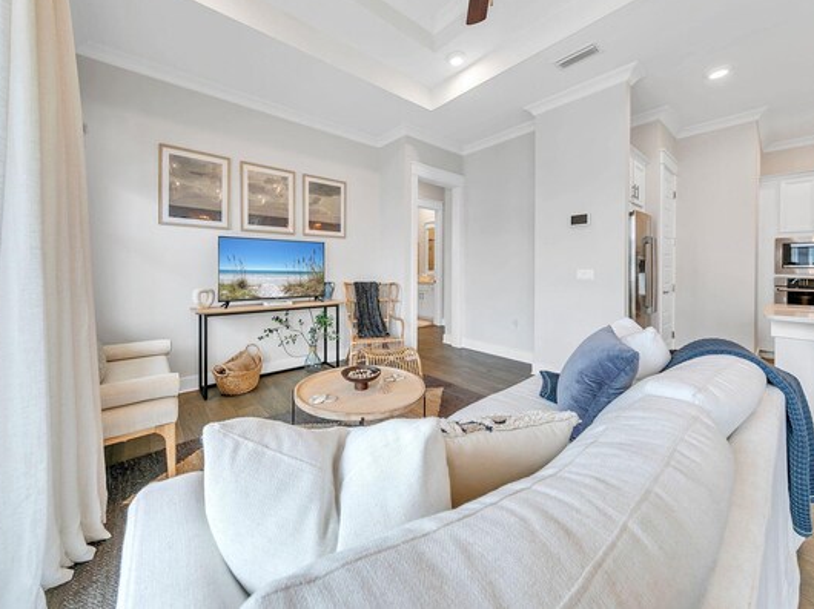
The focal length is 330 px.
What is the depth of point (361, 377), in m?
2.01
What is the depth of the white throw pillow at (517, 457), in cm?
69.8
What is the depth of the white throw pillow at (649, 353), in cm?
142.5
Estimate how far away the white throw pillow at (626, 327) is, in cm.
171.5
